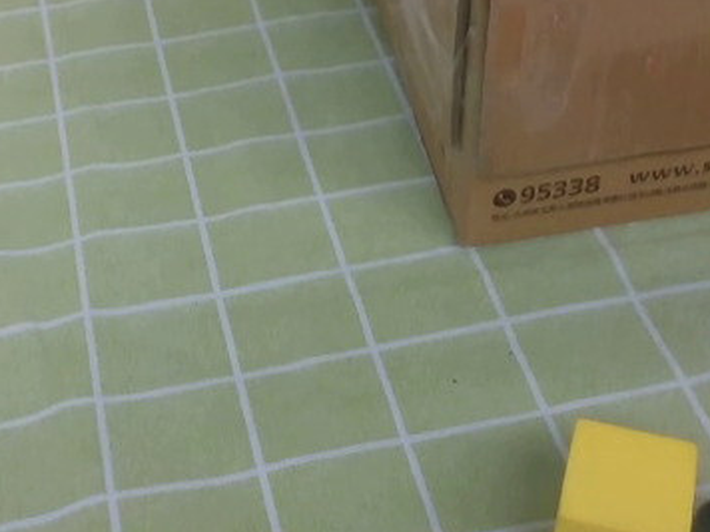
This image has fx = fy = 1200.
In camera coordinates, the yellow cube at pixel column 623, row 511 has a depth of 35.4 centimetres.
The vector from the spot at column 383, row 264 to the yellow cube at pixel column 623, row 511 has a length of 15.7 centimetres.
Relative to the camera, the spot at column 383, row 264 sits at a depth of 47.6 centimetres.
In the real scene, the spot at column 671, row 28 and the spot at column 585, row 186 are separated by 7.6 centimetres, point to point.
